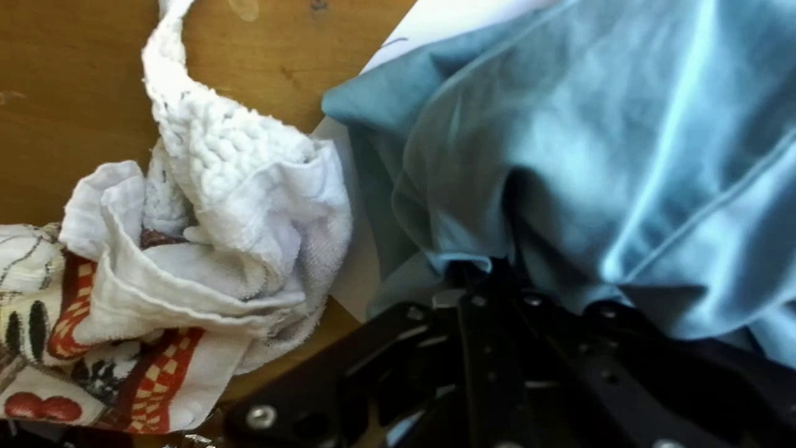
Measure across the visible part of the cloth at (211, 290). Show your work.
True span ≈ 13.7 cm
Edges: (73, 192), (292, 348)
Span in pixels = sqrt((292 - 73)^2 + (348 - 192)^2) = 269 px
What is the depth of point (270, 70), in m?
0.221
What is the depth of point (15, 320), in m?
0.227
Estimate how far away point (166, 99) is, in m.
0.183
